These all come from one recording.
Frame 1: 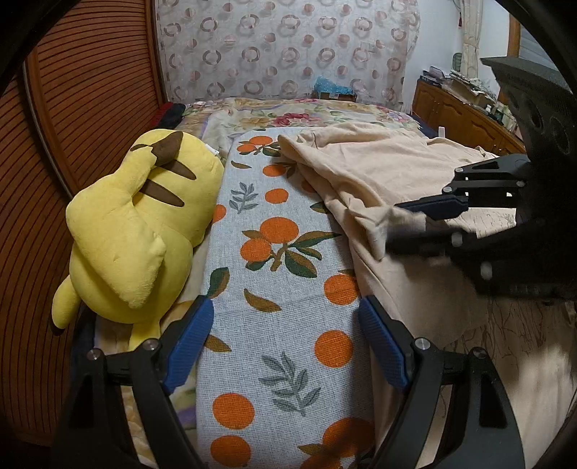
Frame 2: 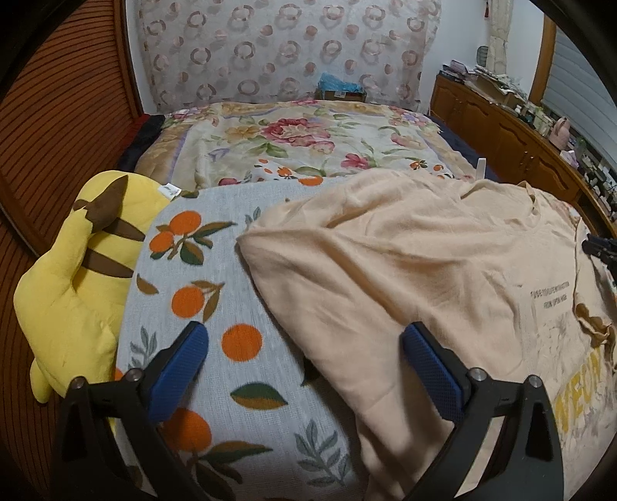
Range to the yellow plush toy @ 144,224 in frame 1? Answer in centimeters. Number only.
27.5
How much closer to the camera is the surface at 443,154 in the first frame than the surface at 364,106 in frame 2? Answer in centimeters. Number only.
77.6
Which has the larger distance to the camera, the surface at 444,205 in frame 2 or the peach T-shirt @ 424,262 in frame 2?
surface at 444,205 in frame 2
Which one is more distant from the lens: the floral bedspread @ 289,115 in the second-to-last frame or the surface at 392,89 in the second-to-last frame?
surface at 392,89 in the second-to-last frame
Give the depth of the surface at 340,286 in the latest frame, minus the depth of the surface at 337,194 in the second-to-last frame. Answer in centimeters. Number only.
-5.0
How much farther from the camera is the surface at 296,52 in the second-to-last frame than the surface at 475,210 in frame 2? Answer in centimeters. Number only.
118.4
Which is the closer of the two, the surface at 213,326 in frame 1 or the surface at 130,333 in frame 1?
surface at 213,326 in frame 1
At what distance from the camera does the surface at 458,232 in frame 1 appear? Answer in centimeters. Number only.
9.9
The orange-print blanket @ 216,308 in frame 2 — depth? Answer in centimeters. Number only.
12.2
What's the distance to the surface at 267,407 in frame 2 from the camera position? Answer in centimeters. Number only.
9.4
